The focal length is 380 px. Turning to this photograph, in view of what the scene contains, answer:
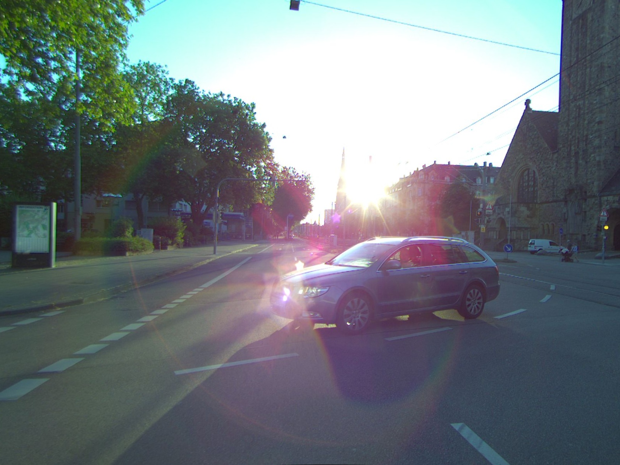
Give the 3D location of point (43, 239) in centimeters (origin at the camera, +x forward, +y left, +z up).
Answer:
(1491, 1007, -27)

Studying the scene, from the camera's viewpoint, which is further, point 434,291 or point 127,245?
point 127,245

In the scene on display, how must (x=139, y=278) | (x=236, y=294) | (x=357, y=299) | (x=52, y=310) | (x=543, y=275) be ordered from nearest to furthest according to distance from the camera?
(x=357, y=299)
(x=52, y=310)
(x=236, y=294)
(x=139, y=278)
(x=543, y=275)

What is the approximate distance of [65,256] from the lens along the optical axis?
63.8ft

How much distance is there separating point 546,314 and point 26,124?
5873cm

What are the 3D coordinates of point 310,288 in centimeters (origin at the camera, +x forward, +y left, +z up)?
(622, -2, -88)

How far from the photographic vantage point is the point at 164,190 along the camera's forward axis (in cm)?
4831

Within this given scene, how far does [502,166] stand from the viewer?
62.4 meters

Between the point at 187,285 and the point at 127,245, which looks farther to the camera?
the point at 127,245

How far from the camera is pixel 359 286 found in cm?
595

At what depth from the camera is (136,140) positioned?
51495 mm

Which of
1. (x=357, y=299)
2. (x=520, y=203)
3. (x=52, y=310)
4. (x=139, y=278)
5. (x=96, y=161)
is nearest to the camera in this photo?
(x=357, y=299)

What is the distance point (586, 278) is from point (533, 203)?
45113 millimetres

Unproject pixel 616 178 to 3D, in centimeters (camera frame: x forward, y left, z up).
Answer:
(4111, -3427, 578)

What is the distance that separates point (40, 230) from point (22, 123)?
4176cm

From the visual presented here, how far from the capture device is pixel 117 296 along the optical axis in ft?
32.1

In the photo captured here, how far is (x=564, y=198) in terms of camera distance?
4759cm

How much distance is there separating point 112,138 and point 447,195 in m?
53.9

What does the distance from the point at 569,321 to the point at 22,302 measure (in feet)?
35.7

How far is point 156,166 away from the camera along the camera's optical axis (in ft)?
145

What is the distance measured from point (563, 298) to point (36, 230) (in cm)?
1770

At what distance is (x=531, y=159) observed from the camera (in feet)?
179

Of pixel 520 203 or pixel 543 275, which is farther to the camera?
pixel 520 203
